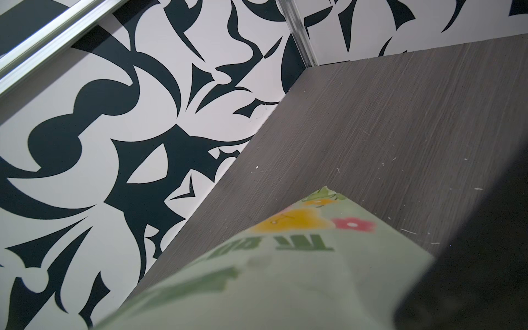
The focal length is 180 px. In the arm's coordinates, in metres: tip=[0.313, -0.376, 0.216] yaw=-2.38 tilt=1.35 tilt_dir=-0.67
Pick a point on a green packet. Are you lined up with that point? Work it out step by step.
Green packet: at (319, 268)
Where the gripper would land if it went straight down: (360, 326)
Offset right in the image ≈ 0.010 m (measured parallel to the ground, though from here the point appears left of the landing spot)
Offset up in the image ≈ 0.011 m
Image right, in the arm's axes = (cos(yaw), sin(yaw)) = (cos(-2.38), sin(-2.38)) = (-0.724, -0.690)
Image up, in the arm's axes = (-sin(yaw), cos(yaw)) = (0.690, -0.724)
Move = offset right · image right + offset up · image up = 0.010 · (-0.724, -0.690) + 0.011 · (0.690, -0.724) = (0.000, -0.015) m
New position = tip + move = (0.313, -0.376) + (0.000, -0.015) = (0.313, -0.391) m
Distance to move = √(0.000² + (-0.015)²) = 0.015 m
Lined up (within 0.02 m)? 0.015 < 0.02, so yes
